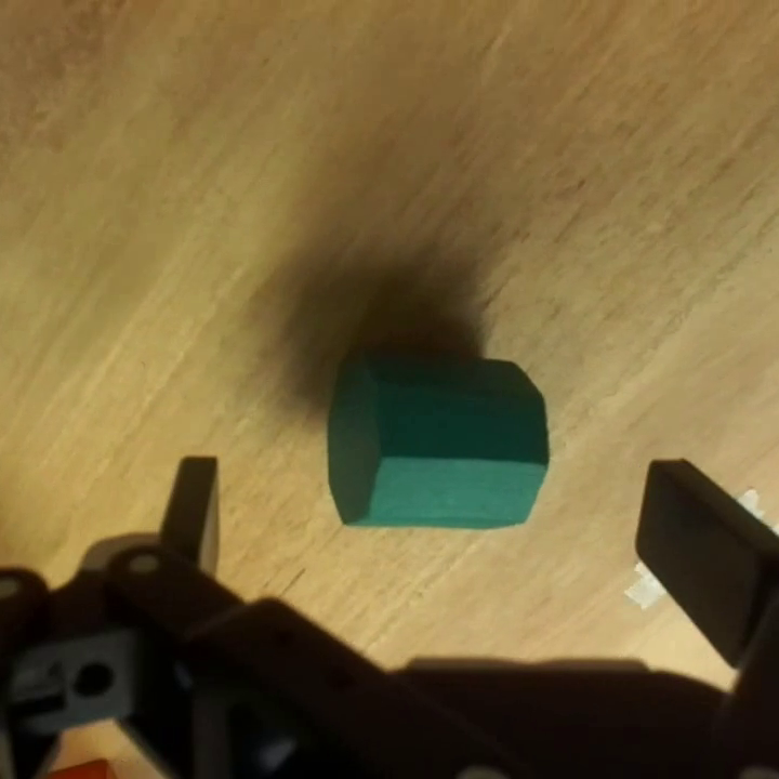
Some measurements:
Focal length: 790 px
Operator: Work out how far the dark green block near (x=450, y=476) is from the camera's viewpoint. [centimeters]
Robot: 16.3cm
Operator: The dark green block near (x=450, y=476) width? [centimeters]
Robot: 5.1cm
